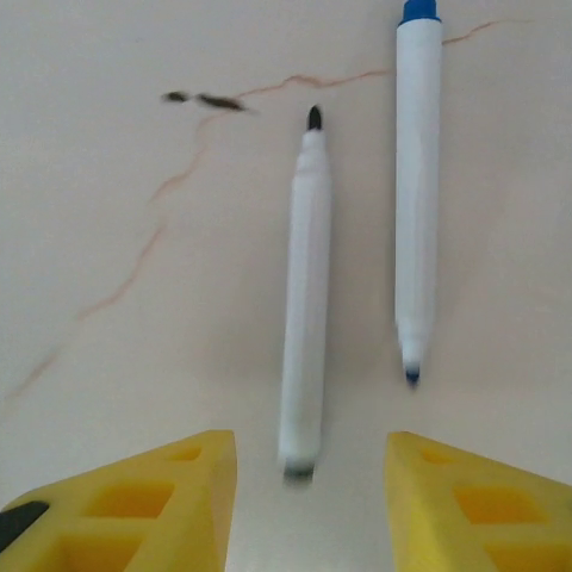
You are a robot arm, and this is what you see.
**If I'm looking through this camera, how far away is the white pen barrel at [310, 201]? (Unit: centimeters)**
That's 11.3 cm.

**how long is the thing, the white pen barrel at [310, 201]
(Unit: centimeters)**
It's 8.4 cm long.

